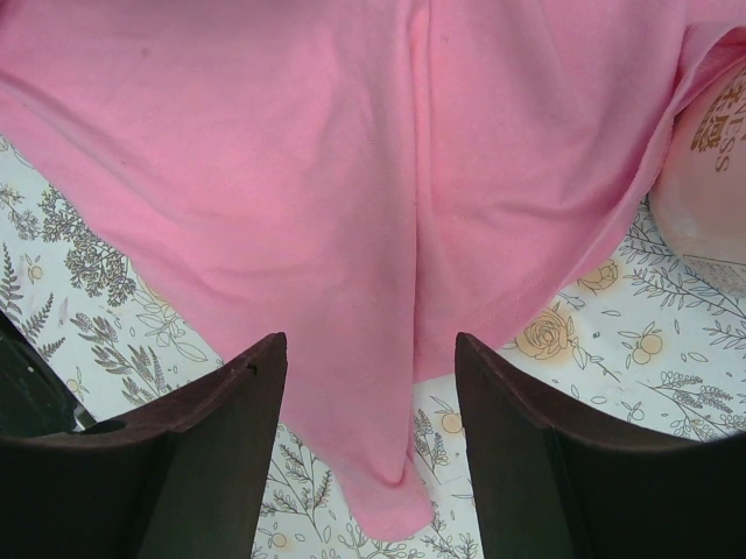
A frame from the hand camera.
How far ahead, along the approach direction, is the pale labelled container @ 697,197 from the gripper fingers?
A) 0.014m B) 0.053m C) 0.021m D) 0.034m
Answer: B) 0.053m
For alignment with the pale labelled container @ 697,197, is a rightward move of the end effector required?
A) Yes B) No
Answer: A) Yes
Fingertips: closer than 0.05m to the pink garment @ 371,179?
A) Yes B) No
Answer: B) No
